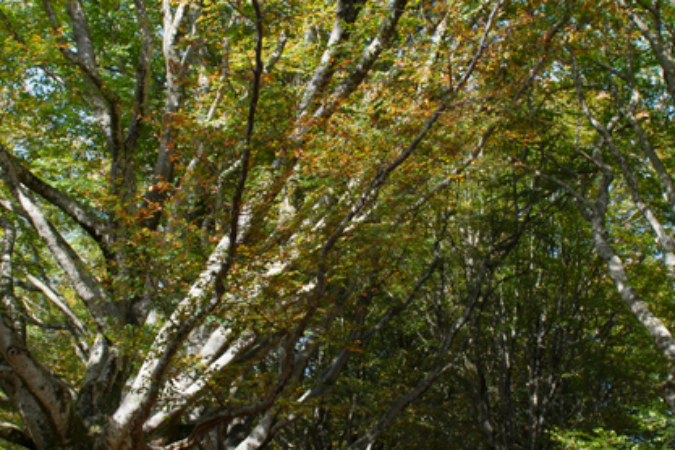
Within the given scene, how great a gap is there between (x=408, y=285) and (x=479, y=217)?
2442mm

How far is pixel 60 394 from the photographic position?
28.4 ft

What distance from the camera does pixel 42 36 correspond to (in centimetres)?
917

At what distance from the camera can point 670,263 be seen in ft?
36.6

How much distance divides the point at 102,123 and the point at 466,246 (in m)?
9.67

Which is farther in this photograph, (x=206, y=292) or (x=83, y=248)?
(x=83, y=248)

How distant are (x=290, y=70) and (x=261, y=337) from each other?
3139 millimetres

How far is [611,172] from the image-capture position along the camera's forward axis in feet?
39.4

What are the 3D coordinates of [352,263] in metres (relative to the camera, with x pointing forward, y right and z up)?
(8.34, 0.16, -0.41)

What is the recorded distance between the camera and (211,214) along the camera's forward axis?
860 centimetres

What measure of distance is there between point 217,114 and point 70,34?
502 cm

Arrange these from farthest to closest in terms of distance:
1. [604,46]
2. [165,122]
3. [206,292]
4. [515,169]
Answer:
1. [515,169]
2. [604,46]
3. [165,122]
4. [206,292]

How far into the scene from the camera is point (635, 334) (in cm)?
1992

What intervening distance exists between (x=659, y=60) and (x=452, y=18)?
588 centimetres

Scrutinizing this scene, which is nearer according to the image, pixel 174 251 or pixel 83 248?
pixel 174 251

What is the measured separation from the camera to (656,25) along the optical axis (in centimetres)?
1184

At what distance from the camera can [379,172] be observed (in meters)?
6.50

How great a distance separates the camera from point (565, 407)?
69.3ft

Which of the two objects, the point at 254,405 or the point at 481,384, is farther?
the point at 481,384

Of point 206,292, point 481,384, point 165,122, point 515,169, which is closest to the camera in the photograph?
point 206,292

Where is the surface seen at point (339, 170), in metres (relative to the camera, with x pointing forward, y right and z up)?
(7.22, 0.01, 0.50)

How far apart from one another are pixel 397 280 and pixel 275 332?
574 cm

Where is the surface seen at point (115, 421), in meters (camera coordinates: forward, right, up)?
(8.23, -2.34, -2.08)
